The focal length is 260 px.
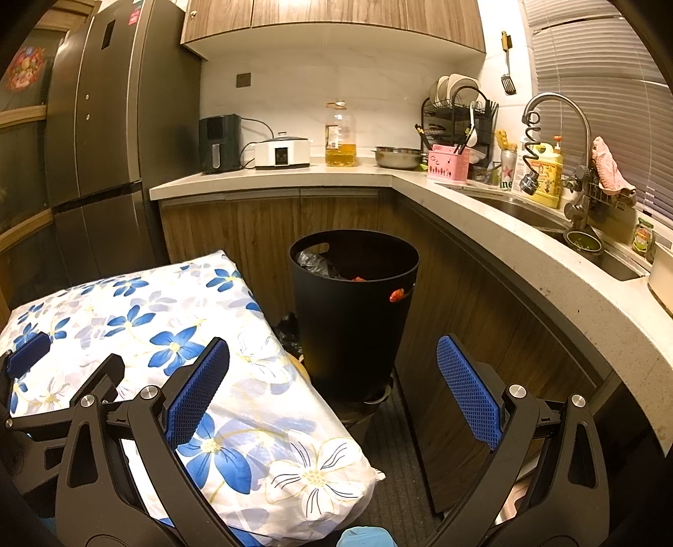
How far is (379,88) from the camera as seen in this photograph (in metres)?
1.18

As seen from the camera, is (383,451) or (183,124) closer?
(383,451)

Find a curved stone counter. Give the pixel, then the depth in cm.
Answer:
(505, 236), 29.9 cm

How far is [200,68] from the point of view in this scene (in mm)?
988

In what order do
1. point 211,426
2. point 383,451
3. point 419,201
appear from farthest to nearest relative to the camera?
point 383,451 → point 419,201 → point 211,426

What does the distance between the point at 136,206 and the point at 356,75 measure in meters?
1.28

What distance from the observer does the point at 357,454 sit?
19.1 centimetres

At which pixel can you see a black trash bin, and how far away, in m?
(353, 320), 0.369 m

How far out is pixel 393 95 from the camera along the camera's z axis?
1.20m

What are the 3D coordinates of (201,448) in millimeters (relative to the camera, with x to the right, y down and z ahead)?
(-131, 178, 181)

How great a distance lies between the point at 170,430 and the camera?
0.05 metres

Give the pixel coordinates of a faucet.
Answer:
(588,134)

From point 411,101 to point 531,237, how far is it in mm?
1335

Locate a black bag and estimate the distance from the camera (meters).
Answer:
[313,263], 0.426 meters

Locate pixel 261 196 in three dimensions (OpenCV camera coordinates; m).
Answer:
(-0.266, -0.265, 0.897)

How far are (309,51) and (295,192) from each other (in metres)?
0.95

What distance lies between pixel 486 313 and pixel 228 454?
1.419 feet

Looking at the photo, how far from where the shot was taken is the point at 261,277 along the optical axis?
1.04 m

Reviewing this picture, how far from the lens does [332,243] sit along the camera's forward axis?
0.54 m

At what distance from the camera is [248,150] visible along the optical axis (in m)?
1.24

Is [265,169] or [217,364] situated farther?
[265,169]
